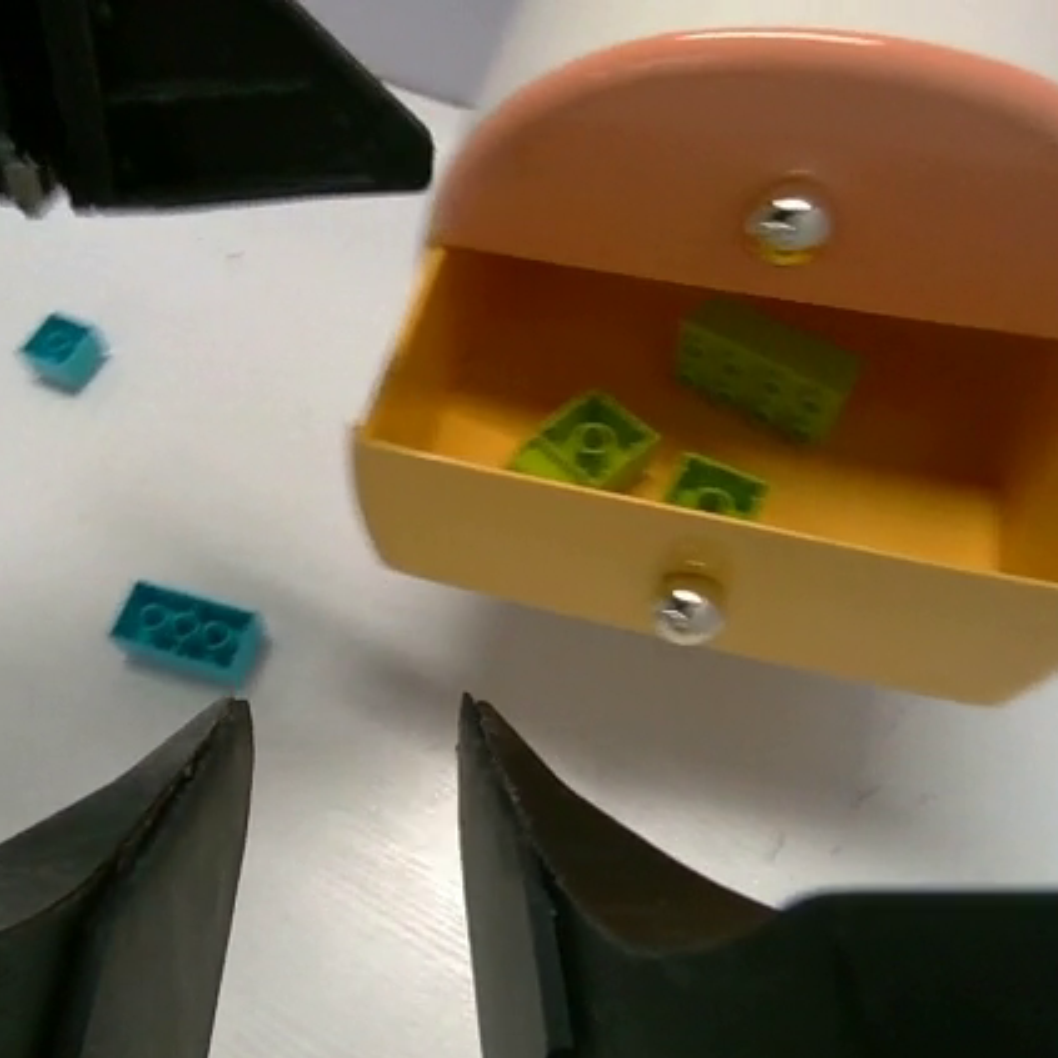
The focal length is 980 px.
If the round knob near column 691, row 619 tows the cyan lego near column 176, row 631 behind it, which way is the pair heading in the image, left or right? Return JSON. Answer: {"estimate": "right"}
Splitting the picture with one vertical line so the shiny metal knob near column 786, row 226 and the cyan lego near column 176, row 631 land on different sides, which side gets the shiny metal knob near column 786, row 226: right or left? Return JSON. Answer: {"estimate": "right"}
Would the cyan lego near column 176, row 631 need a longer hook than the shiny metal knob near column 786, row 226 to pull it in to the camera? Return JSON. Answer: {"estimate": "yes"}
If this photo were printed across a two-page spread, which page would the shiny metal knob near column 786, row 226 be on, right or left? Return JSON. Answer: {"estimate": "right"}
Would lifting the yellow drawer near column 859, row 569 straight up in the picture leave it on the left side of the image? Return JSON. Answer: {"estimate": "no"}
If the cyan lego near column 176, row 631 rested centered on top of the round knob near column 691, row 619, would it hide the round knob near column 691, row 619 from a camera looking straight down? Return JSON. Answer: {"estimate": "yes"}
